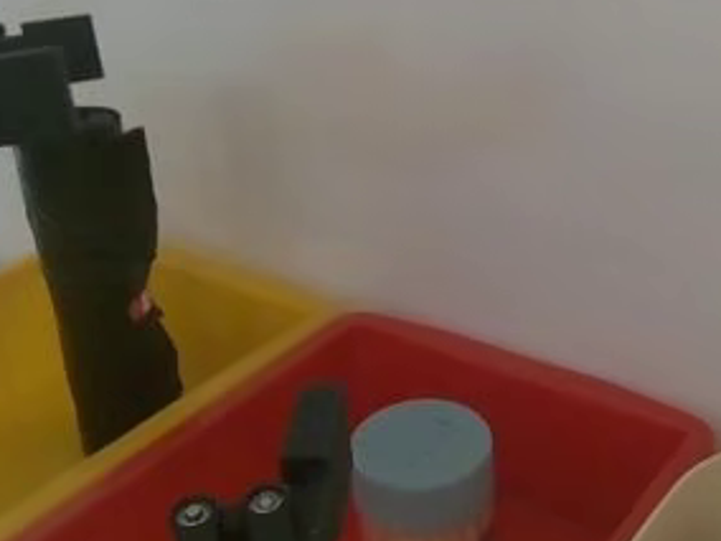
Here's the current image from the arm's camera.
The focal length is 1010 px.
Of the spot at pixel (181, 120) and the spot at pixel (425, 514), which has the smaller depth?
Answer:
spot at pixel (425, 514)
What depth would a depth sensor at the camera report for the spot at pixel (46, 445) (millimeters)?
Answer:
518
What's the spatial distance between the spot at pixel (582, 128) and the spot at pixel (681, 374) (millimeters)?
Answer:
106
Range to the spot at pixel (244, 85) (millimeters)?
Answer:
484
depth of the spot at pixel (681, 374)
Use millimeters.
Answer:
390
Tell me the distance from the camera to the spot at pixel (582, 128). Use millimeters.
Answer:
375
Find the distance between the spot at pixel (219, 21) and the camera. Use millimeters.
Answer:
479
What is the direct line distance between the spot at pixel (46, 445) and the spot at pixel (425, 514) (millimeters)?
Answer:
246
